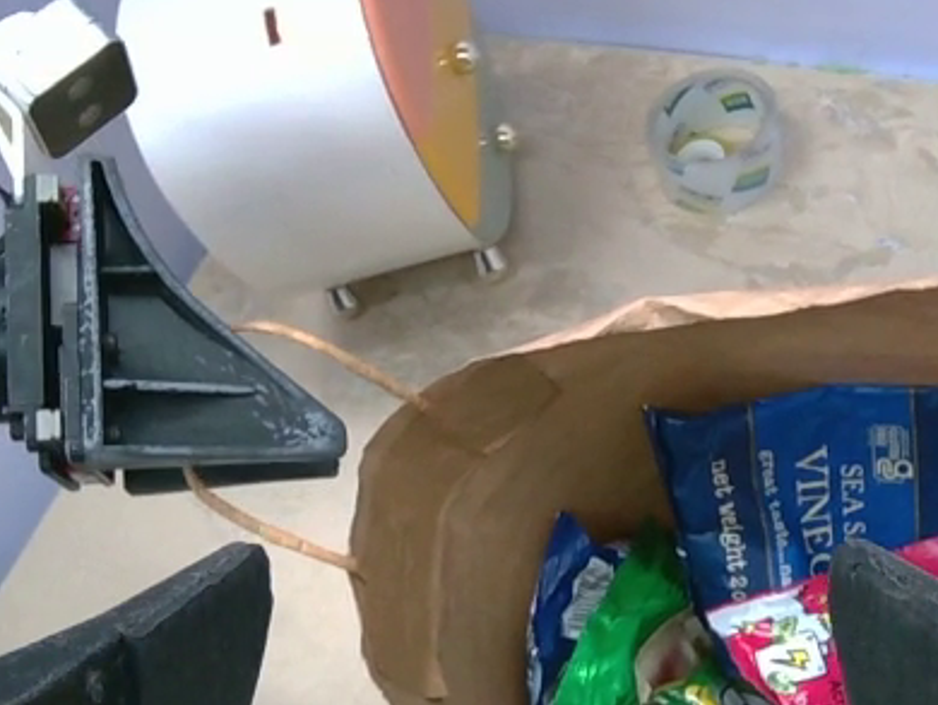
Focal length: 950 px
### From the wrist camera, does the blue packet show up left or right of the gripper? Tell me briefly.
The answer is right.

### How far ahead, along the approach direction, is the blue packet from the gripper fingers, in cm? Tell me briefly.
About 15.9 cm.

